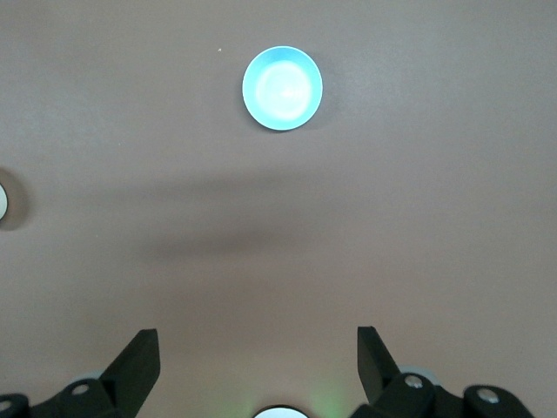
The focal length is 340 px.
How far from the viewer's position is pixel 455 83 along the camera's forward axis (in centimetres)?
52.6

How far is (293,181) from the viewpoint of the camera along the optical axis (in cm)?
57.6

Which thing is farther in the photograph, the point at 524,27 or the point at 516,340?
the point at 516,340

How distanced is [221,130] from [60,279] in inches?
16.83

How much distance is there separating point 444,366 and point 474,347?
0.068 m

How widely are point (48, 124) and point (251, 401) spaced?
649mm

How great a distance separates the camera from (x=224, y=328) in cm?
64.8

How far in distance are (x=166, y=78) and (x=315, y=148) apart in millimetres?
269

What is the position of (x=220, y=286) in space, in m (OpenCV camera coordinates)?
(-0.112, 0.143, 0.629)

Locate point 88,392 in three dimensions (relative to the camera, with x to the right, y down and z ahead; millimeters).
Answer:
(-59, 56, 102)

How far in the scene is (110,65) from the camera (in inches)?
21.53

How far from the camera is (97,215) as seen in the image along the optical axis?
609mm

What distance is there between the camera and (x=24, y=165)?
1.948 ft

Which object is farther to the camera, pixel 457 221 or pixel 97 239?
pixel 97 239

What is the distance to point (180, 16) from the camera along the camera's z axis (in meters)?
0.525

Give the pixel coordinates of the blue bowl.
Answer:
(283, 87)

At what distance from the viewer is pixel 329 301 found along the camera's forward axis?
0.625 metres

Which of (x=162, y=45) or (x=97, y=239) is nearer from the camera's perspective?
(x=162, y=45)
